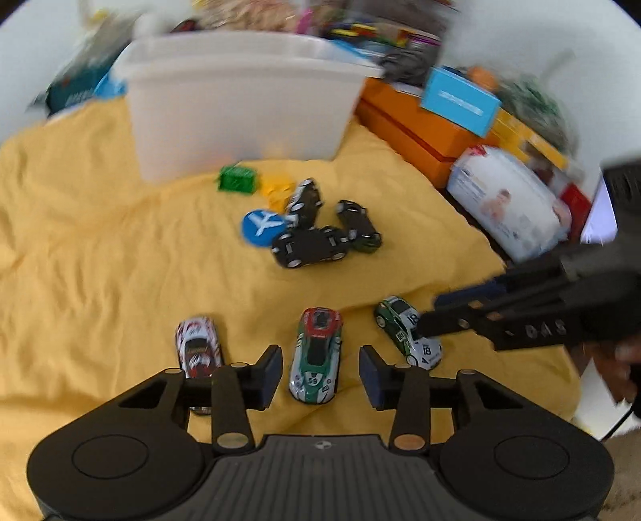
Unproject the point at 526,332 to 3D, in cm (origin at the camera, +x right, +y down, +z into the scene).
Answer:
(9.9, 2.2, 11.8)

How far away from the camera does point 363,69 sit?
0.240 m

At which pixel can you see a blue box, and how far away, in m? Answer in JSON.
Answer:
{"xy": [460, 98], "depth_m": 0.293}

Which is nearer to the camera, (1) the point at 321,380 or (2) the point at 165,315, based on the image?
(1) the point at 321,380

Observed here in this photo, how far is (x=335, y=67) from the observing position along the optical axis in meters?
0.226

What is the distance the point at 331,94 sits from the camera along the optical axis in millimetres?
264

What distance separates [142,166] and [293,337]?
0.745 ft

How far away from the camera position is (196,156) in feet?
0.867

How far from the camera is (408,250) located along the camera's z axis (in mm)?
271

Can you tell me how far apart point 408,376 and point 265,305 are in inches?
5.27

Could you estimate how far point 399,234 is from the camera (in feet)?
0.926

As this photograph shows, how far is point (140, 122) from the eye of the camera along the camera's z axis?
20.1 cm

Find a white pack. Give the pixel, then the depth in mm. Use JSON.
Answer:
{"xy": [509, 204], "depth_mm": 304}

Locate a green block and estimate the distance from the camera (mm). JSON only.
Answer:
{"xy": [236, 180], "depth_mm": 269}

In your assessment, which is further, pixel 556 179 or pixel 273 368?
pixel 556 179

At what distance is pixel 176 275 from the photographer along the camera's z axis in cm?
20.7

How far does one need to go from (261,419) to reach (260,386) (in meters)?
0.073

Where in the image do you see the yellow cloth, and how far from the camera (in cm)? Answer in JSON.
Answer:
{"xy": [100, 240], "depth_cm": 20.3}

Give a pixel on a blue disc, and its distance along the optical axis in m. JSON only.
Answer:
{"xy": [263, 226], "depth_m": 0.244}

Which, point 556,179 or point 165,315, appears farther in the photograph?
point 556,179

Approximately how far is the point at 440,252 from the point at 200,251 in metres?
0.220

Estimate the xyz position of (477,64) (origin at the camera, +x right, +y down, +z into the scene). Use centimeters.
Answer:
(26.9, -37.8, 35.3)

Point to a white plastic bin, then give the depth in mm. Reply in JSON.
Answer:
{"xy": [240, 100], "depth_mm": 230}
